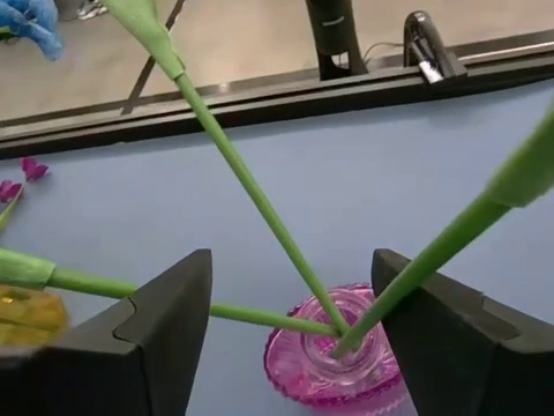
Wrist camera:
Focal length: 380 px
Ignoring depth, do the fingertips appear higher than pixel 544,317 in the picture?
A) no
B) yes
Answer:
B
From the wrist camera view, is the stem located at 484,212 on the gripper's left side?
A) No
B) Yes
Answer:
A
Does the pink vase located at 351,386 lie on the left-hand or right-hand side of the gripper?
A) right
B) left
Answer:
A
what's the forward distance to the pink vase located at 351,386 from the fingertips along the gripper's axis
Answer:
0.6 centimetres
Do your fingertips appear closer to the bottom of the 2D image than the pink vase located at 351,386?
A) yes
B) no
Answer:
B
